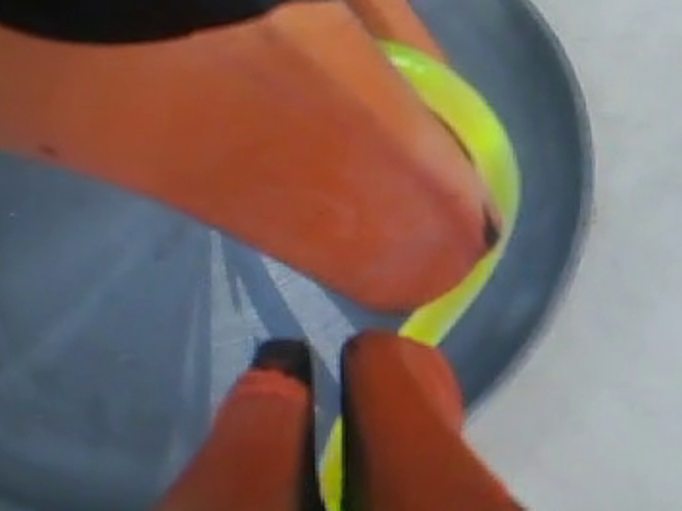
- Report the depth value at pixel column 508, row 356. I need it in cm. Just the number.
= 28.9
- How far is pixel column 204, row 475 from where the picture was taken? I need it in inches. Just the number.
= 3.4
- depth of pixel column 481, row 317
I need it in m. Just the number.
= 0.296
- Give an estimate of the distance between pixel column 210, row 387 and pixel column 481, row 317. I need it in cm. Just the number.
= 8.6
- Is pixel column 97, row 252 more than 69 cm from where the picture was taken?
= no
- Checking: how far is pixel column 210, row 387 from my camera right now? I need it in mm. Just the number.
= 297
